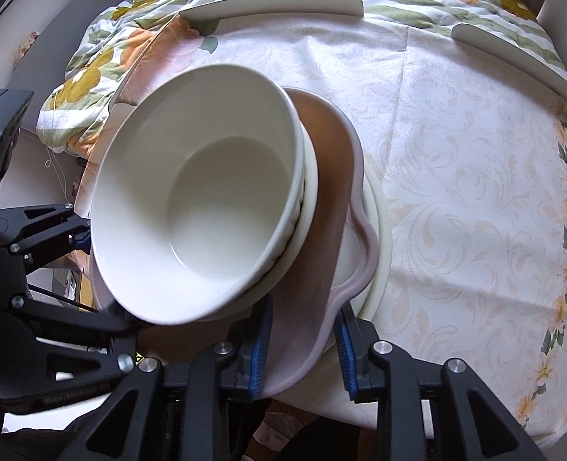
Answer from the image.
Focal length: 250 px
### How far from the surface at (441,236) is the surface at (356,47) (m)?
0.198 m.

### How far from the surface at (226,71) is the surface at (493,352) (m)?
0.249 m.

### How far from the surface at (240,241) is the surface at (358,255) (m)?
0.062 m.

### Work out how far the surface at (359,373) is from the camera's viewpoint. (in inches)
2.6 in.

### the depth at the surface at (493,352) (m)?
0.124 m.

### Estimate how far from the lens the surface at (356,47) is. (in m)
0.195 m.

